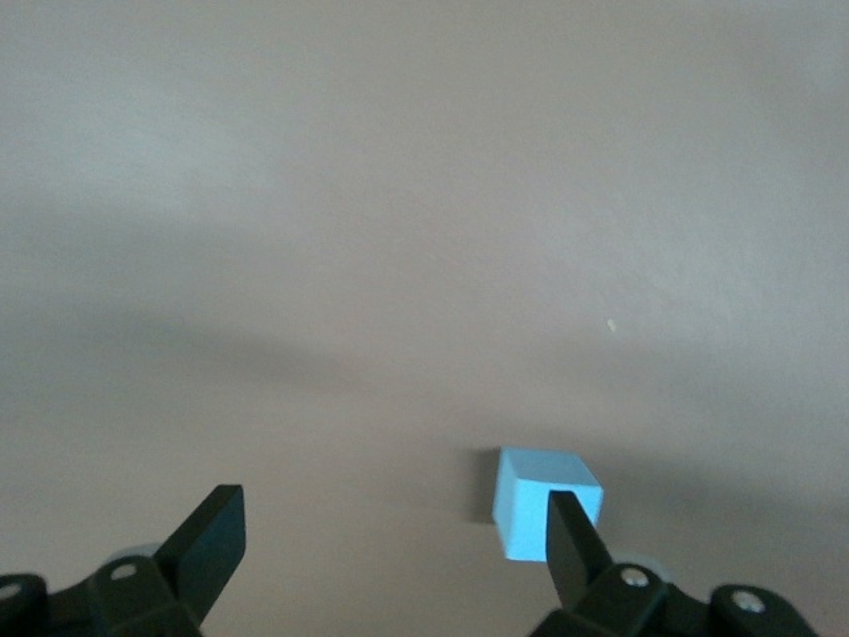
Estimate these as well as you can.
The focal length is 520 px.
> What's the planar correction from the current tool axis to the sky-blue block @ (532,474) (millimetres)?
right by 82mm / down by 59mm
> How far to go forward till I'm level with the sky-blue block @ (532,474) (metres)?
0.188m
